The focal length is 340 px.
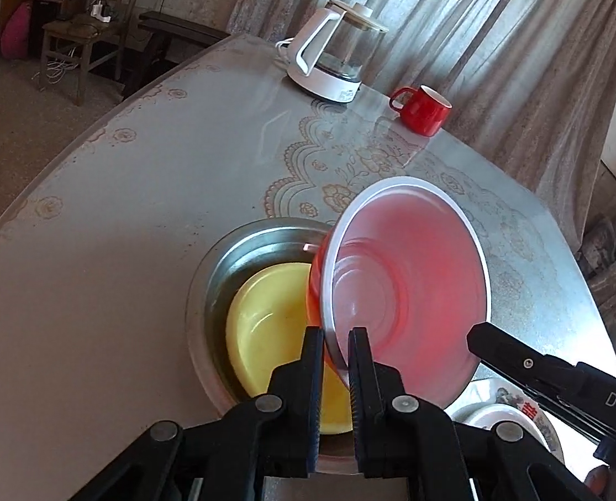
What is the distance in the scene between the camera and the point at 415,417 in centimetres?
7.0

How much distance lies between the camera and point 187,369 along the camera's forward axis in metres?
0.200

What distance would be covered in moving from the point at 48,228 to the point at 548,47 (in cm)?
203.4

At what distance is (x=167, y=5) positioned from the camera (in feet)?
4.894

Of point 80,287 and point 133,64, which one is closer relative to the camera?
point 80,287

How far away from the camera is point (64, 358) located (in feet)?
0.540

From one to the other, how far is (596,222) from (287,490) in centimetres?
306.4

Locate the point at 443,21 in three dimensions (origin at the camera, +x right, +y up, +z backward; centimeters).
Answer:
(66.7, 117.2, -134.1)

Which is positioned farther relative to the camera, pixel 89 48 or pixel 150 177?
pixel 89 48

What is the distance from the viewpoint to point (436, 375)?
169 millimetres

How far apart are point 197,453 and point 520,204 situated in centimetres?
83.9

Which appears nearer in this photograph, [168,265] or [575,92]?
[168,265]

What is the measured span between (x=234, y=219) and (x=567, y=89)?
1919 mm

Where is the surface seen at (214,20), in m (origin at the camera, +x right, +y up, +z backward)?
(-0.553, 1.285, -1.547)

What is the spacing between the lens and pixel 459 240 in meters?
0.185

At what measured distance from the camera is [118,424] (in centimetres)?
15.8

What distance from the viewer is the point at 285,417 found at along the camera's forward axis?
0.074m
